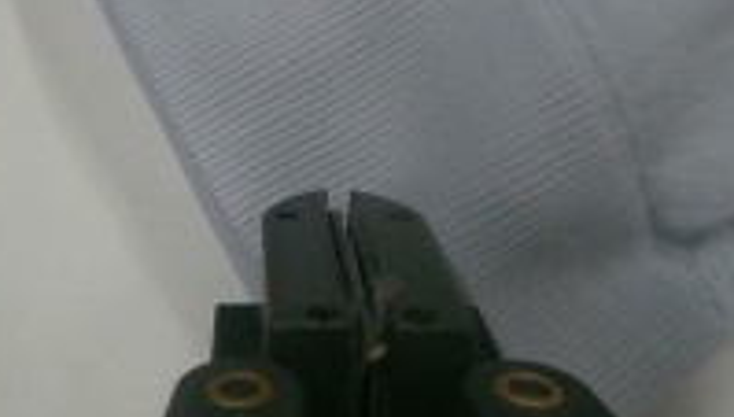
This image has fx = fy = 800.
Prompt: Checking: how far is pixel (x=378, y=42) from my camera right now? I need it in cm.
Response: About 12 centimetres

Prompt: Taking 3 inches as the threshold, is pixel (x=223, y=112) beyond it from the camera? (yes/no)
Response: Yes

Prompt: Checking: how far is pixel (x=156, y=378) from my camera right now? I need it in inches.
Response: About 5 inches

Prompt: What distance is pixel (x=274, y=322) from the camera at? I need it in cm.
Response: About 8 centimetres

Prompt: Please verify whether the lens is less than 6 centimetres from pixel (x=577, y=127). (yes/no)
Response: No

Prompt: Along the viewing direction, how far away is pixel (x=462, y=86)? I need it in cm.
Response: About 11 centimetres

